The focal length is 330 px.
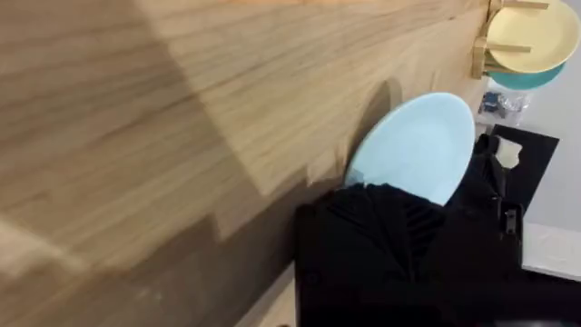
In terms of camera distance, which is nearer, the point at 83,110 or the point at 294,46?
the point at 83,110

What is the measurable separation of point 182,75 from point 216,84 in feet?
0.039

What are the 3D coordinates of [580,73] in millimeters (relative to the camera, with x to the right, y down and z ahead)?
(1787, -572, 2020)

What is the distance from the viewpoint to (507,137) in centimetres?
212.5

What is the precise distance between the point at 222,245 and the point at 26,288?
0.059 m

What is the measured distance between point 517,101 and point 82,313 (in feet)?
8.829

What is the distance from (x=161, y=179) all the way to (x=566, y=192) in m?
2.703

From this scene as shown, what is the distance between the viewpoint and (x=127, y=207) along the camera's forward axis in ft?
0.265

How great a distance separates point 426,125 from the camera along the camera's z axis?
20.1 cm

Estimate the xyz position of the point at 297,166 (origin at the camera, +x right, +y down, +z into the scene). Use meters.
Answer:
(0.004, 0.000, 0.147)

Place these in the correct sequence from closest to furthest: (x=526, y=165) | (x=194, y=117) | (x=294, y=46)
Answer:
1. (x=194, y=117)
2. (x=294, y=46)
3. (x=526, y=165)

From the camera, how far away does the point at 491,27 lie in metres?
0.500

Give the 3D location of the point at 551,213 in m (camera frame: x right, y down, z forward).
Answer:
(1.709, 0.305, 2.142)

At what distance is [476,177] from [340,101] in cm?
32.1

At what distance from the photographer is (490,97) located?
2.285 metres

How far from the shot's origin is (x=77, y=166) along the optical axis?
6.8 centimetres

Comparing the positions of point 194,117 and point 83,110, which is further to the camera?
point 194,117

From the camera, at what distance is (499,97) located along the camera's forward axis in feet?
7.406

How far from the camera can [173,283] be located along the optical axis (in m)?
0.102

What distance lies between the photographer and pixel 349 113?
6.97 inches

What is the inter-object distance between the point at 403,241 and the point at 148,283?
93 millimetres

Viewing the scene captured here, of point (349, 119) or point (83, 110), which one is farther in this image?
point (349, 119)

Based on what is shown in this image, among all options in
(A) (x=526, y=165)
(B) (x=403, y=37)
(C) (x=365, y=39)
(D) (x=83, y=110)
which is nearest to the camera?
(D) (x=83, y=110)
